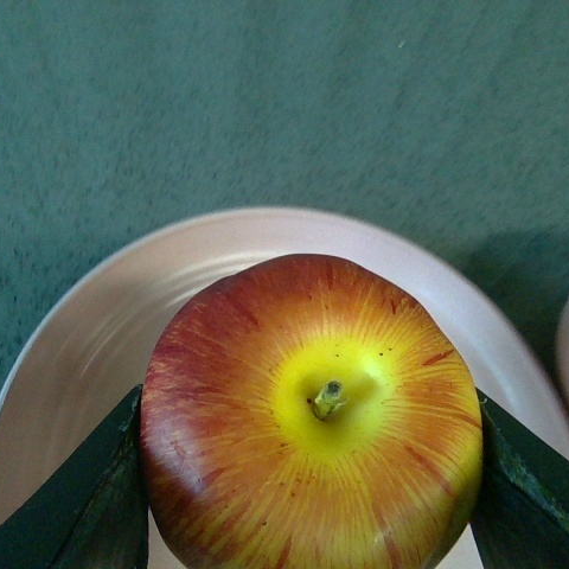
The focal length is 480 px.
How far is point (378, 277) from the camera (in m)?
0.10
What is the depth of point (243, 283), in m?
0.09
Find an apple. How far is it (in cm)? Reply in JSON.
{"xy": [312, 438], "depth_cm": 7.8}
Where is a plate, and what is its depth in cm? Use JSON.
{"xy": [85, 356], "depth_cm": 17.2}
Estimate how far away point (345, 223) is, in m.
0.20
